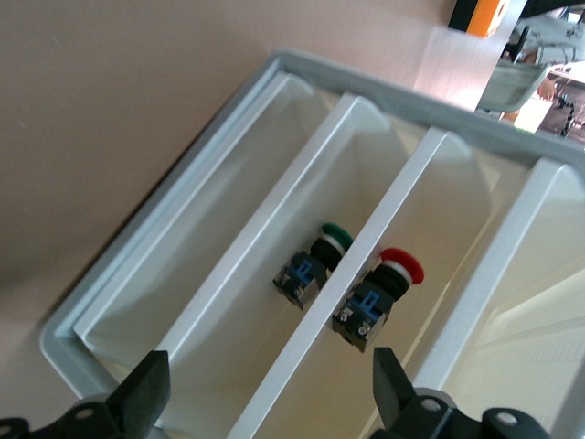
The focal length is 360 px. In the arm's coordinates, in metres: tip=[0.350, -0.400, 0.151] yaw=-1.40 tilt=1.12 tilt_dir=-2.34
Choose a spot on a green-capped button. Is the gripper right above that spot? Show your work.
Green-capped button: at (315, 261)
Going straight down, the gripper lands at: (86, 201)
Error right in the picture ≈ 0.112 m
Error up in the picture ≈ -0.110 m
Picture right, in the arm's axes = (cos(yaw), sin(yaw)) = (cos(-1.40), sin(-1.40)) = (0.170, -0.985)
Picture up, in the arm's axes = (-sin(yaw), cos(yaw)) = (0.985, 0.170)
Move = error right × picture right + error up × picture up = 0.112 × (0.170, -0.985) + (-0.110) × (0.985, 0.170) = (-0.089, -0.129) m
Goal = tip + move = (0.350, -0.400) + (-0.089, -0.129) = (0.261, -0.529) m
Length of the move = √((-0.089)² + (-0.129)²) = 0.157 m
Lined up (within 0.02 m)? 0.157 ≥ 0.02, so no
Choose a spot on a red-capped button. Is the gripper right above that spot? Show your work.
Red-capped button: at (384, 291)
Going straight down, the gripper lands at: (86, 201)
Error right in the picture ≈ 0.103 m
Error up in the picture ≈ -0.074 m
Picture right, in the arm's axes = (cos(yaw), sin(yaw)) = (cos(-1.40), sin(-1.40)) = (0.170, -0.985)
Picture up, in the arm's axes = (-sin(yaw), cos(yaw)) = (0.985, 0.170)
Move = error right × picture right + error up × picture up = 0.103 × (0.170, -0.985) + (-0.074) × (0.985, 0.170) = (-0.055, -0.114) m
Goal = tip + move = (0.350, -0.400) + (-0.055, -0.114) = (0.295, -0.514) m
Length of the move = √((-0.055)² + (-0.114)²) = 0.127 m
Lined up (within 0.02 m)? 0.127 ≥ 0.02, so no
